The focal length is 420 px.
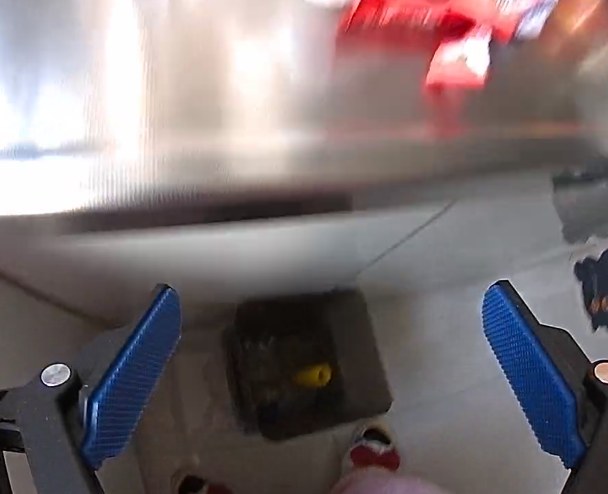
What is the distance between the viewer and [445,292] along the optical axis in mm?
1030

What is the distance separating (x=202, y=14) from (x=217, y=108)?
4.9 cm

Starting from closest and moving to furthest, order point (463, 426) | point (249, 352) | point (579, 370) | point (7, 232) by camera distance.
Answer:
point (579, 370)
point (7, 232)
point (249, 352)
point (463, 426)

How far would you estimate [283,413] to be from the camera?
0.676 metres

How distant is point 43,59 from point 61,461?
0.478 feet

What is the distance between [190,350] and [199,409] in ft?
0.419

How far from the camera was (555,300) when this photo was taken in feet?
3.591

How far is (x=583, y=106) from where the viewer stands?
18.8 cm

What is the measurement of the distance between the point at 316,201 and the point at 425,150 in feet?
0.154

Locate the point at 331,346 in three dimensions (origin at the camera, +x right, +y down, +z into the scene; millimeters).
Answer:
(46, 175, 726)

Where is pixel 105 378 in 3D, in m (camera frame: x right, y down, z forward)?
(-0.039, 0.027, 0.073)

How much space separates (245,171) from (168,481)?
864mm

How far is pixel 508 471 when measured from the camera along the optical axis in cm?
91.6

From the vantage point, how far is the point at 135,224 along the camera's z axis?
0.456 feet

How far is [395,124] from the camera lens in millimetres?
154

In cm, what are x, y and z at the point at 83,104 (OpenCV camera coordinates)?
(-8.0, -4.8, 13.0)

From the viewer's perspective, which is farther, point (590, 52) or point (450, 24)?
point (590, 52)

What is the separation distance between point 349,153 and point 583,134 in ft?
0.453

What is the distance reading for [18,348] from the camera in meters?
0.327

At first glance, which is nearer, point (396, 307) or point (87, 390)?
point (87, 390)

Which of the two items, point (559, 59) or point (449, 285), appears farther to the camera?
point (449, 285)

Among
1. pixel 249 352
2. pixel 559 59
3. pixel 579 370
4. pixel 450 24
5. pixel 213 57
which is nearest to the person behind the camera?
pixel 579 370

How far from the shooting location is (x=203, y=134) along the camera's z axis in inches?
5.37
